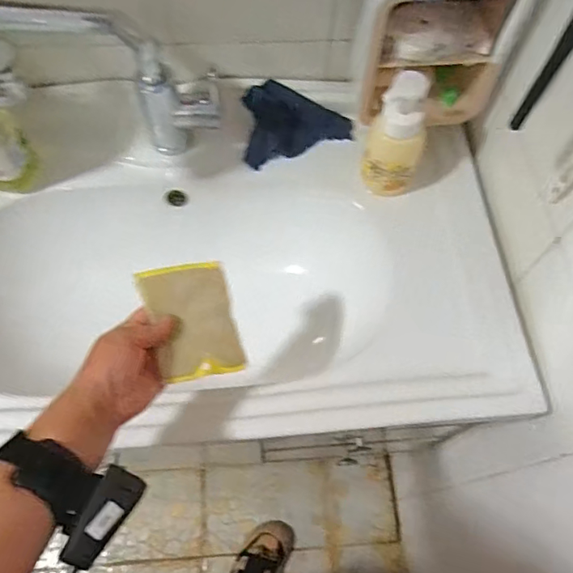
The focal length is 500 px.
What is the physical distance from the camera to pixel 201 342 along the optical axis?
0.47m

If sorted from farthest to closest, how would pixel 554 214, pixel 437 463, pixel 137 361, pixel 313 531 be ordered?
pixel 313 531 → pixel 437 463 → pixel 554 214 → pixel 137 361

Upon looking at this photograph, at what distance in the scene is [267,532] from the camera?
1.15 meters

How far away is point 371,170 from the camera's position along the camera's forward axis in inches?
24.52

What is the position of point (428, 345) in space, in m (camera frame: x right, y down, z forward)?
(0.164, 0.068, 0.577)

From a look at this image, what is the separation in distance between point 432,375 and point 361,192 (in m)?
0.28

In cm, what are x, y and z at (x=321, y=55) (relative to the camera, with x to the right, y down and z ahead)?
(4.6, -30.1, 65.1)

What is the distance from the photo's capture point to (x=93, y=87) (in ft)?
2.21

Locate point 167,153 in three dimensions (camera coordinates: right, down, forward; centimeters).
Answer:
(-16.0, -18.0, 67.7)

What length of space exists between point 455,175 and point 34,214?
21.65 inches

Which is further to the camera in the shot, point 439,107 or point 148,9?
point 439,107

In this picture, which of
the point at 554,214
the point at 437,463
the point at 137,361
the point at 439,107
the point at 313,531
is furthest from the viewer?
the point at 313,531

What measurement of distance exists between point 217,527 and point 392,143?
38.52 inches

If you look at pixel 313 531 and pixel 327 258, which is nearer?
pixel 327 258

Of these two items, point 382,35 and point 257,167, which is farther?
point 257,167

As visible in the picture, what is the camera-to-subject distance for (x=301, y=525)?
46.24 inches

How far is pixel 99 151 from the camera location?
0.73 metres

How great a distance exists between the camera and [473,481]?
0.78 metres

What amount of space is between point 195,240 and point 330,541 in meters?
0.82

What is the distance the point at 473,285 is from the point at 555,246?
0.11 metres

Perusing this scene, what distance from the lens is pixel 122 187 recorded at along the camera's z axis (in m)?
0.68

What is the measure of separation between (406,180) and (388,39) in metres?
0.16

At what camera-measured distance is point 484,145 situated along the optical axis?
2.185 ft
